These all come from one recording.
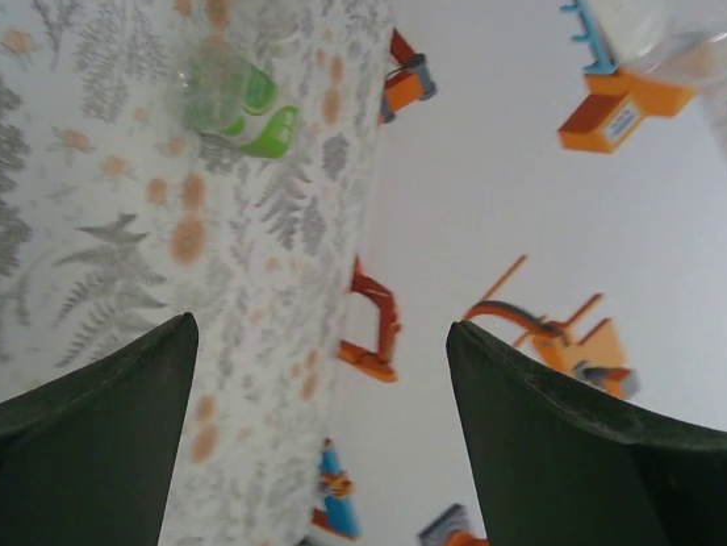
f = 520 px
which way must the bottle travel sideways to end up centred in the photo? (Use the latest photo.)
Right.

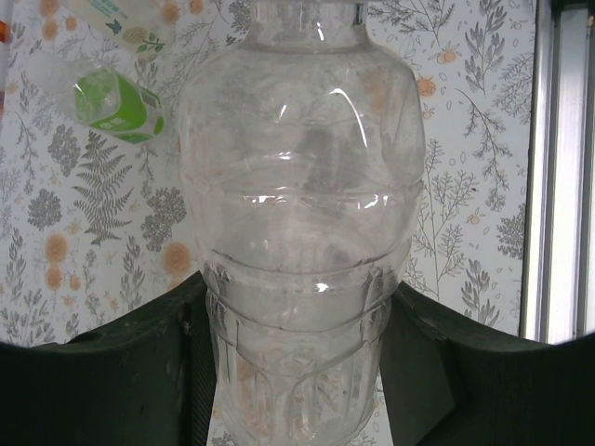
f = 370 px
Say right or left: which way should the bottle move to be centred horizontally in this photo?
Right.

